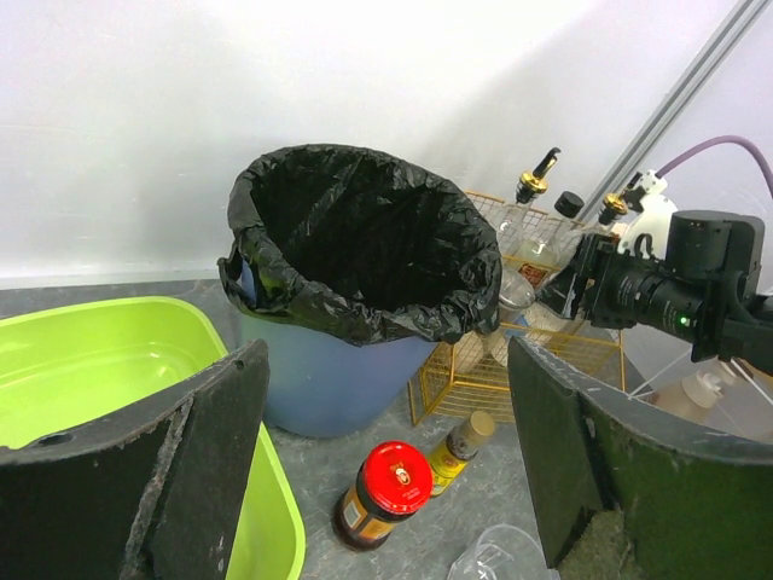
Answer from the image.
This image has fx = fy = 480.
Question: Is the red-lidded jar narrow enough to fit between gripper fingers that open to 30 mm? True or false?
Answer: false

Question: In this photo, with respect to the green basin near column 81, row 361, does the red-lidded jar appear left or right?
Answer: right

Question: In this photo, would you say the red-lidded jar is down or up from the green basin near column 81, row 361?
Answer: down

